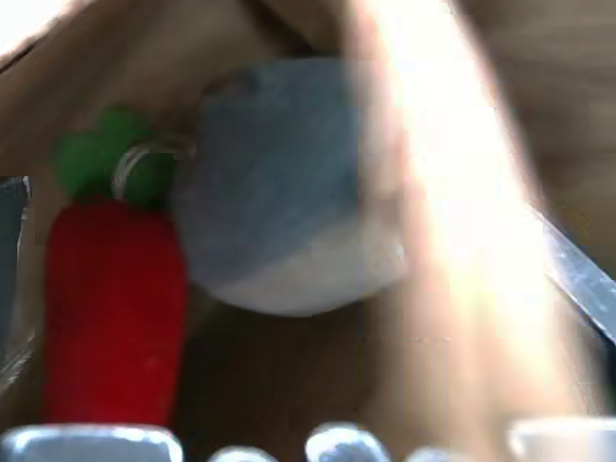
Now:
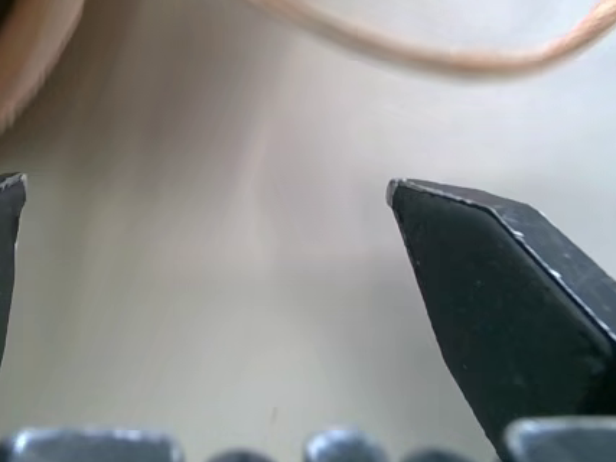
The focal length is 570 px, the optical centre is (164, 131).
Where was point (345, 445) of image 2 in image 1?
on the gripper
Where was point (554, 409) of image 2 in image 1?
on the gripper
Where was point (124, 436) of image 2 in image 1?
on the gripper
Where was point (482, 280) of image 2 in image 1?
on the gripper
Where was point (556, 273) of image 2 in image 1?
on the gripper
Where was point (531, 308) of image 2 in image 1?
on the gripper
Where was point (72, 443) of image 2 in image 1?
on the gripper
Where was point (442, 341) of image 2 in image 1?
on the gripper
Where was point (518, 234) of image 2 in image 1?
on the gripper
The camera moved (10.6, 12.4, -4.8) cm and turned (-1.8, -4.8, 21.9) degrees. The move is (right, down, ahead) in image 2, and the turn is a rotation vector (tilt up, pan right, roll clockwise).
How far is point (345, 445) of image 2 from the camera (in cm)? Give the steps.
Match in image 1: it moves with the camera, so can't triangulate
Depth ≈ 5.5 cm
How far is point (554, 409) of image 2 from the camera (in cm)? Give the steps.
Match in image 1: it moves with the camera, so can't triangulate
Depth ≈ 6.4 cm
